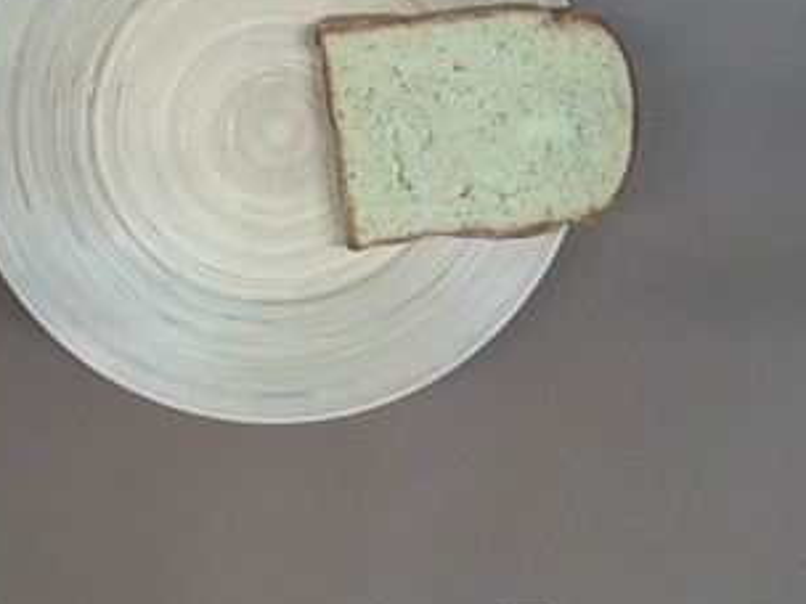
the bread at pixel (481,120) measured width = 5.6 inches
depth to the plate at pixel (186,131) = 20.7 inches
